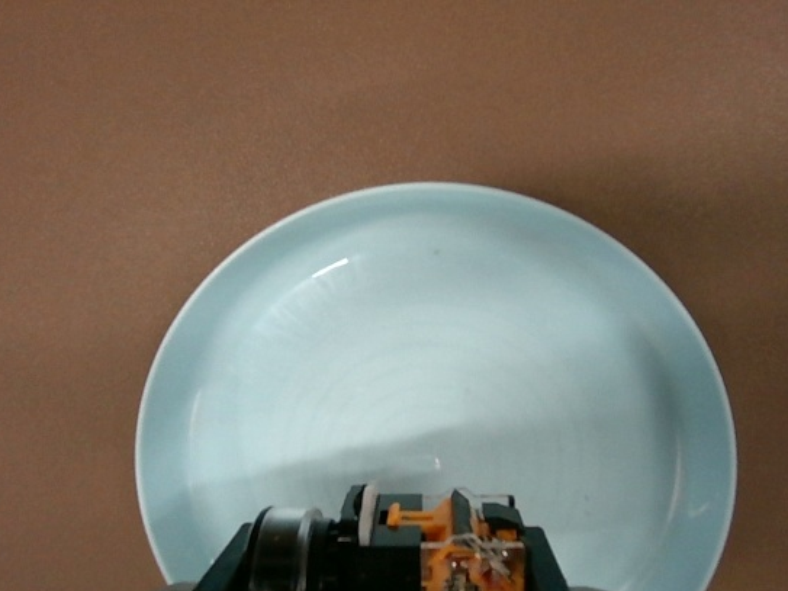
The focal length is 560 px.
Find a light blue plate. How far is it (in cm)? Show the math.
Pixel: (411, 337)
Opposite edges: (153, 365), (732, 424)
Apparent span = √((732 − 153)² + (424 − 365)²) = 582 px
Real span ≈ 17.5 cm
Depth = focal length × real span / apparent span = 560 × 17.5 / 582 = 16.8 cm
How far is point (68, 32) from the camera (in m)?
0.170
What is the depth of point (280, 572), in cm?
12.5
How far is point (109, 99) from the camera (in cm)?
17.4
